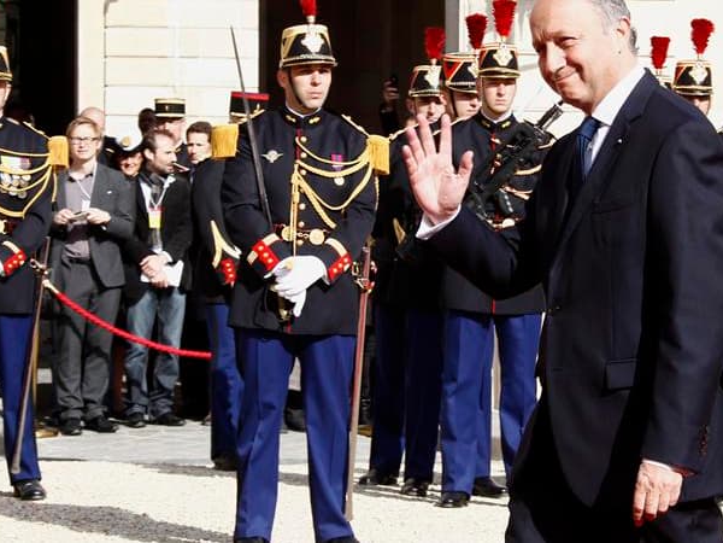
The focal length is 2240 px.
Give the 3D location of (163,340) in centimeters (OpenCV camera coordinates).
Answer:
(-124, 43, 1401)

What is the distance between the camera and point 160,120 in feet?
46.5

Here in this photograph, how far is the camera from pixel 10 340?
10.4 metres

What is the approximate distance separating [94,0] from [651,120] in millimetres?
11581

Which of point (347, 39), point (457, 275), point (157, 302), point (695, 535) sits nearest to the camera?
point (695, 535)

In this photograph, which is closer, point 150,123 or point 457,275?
point 457,275

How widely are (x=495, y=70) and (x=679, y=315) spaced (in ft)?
19.1

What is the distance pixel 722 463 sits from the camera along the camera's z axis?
523cm

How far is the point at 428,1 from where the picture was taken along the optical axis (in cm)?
2240

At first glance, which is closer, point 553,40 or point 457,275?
point 553,40

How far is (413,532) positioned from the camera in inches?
372

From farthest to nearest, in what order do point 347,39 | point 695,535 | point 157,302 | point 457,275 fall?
1. point 347,39
2. point 157,302
3. point 457,275
4. point 695,535

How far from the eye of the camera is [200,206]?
1187cm

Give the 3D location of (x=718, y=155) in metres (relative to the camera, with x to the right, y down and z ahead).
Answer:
(0.83, -0.27, 5.18)

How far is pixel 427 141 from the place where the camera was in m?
5.51

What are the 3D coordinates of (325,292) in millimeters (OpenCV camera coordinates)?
(-139, 82, 8728)

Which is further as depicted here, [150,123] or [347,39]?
[347,39]

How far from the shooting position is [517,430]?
10682mm

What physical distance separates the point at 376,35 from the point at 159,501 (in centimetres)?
1321

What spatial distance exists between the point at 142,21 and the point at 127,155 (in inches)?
98.7

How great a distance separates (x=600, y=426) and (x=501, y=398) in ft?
17.8

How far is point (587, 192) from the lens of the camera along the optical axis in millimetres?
5293

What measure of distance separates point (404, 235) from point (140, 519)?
7.05 ft
